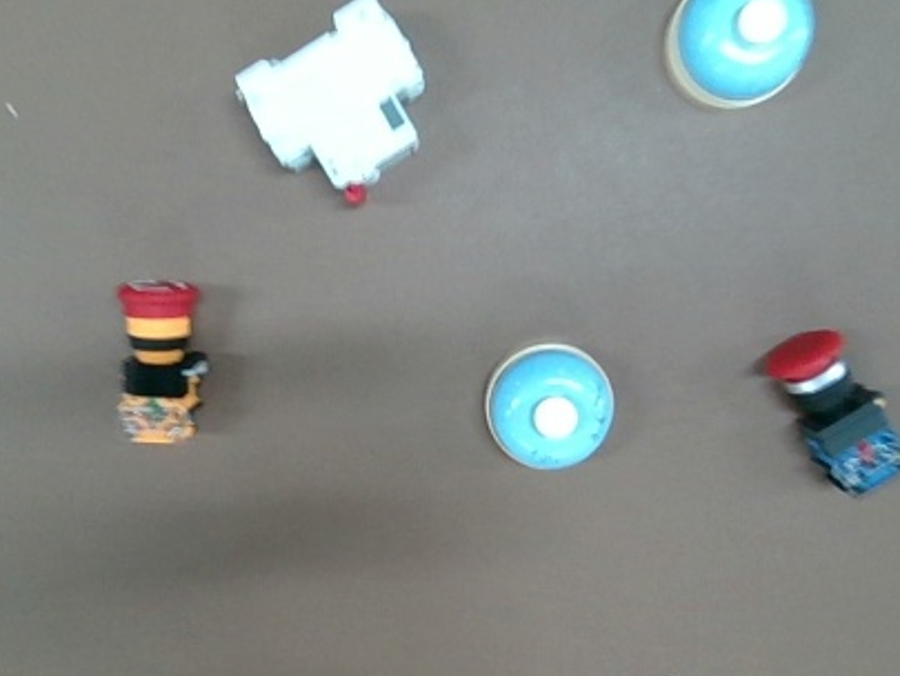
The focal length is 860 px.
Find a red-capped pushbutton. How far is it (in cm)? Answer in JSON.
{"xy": [803, 356], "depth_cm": 41.3}
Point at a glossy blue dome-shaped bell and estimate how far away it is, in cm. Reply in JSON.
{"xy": [745, 25], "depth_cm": 37.9}
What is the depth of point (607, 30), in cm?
41.5
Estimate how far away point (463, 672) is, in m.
0.47
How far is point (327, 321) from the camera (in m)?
0.44
